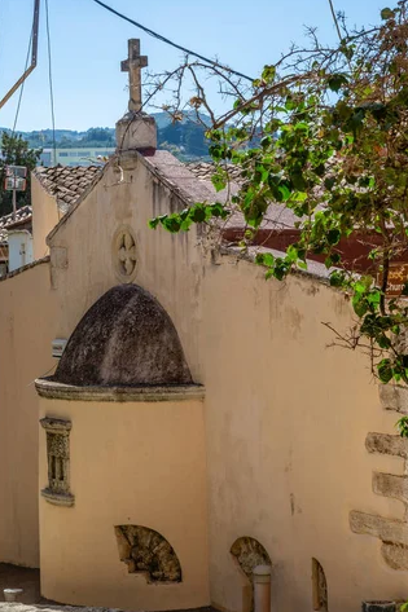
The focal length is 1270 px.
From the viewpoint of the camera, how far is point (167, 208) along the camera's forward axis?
12.9 meters

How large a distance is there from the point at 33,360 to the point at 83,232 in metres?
2.07

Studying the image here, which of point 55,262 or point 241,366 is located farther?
point 55,262

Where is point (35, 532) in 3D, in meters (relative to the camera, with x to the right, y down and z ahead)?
(-2.09, 2.81, 15.72)

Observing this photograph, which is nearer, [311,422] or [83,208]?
[311,422]

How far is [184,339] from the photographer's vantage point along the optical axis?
1286 centimetres

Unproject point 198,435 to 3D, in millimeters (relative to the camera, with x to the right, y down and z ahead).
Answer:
(-52, 1286, 12594)

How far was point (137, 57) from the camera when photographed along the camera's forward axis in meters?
13.9

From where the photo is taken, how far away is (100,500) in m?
12.7

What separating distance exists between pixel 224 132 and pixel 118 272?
7.88 meters

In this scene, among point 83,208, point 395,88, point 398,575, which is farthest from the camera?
point 83,208

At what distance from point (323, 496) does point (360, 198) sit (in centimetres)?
551

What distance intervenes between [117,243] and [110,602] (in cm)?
382

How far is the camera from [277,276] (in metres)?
6.19

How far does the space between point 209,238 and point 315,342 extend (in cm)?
197

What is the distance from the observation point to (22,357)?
52.3ft

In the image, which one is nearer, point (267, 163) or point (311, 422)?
point (267, 163)

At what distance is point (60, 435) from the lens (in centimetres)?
1322

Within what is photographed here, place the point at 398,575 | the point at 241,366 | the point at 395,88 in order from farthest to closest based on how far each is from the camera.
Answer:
the point at 241,366
the point at 398,575
the point at 395,88

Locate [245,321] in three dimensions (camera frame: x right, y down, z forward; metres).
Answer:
(0.39, 0.15, 11.86)

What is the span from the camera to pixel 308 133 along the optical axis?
5.72 meters

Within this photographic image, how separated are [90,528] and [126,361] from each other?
1.72 metres

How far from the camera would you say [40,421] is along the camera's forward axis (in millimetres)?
13552
